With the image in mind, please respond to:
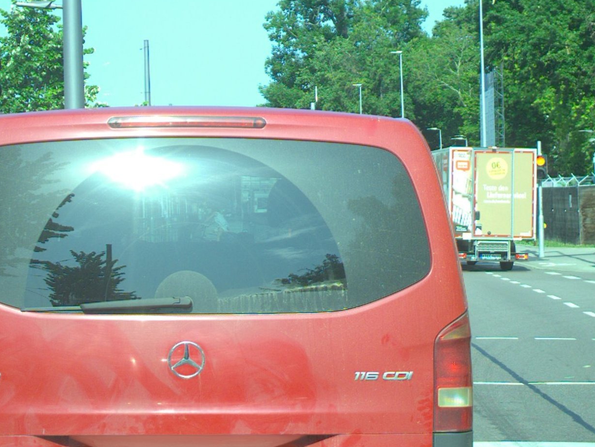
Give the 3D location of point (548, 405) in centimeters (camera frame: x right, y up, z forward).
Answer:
(203, -146, 1351)

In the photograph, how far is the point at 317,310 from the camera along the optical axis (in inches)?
197

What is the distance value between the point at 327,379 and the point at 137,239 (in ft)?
2.30

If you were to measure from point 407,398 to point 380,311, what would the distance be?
271 millimetres

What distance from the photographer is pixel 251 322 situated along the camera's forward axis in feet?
16.3

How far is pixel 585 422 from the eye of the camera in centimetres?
1257

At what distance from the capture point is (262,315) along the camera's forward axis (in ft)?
16.3

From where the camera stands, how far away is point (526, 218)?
40826mm

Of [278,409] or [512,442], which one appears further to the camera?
[512,442]

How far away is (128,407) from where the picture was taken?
4971 millimetres

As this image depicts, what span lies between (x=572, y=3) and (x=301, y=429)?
70.2 meters

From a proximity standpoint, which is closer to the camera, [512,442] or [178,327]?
[178,327]

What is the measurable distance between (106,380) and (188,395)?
0.81ft

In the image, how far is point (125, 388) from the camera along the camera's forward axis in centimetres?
496

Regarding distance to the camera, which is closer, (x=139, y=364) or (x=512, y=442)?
(x=139, y=364)

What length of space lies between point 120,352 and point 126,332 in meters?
0.20

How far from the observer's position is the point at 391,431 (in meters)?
5.01

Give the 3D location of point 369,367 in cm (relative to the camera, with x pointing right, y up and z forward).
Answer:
(21, -43, 499)

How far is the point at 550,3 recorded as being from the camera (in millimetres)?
74001

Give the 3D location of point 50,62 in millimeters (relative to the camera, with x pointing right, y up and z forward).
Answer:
(-5198, 3368, 35060)

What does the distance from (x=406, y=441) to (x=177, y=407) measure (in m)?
0.69
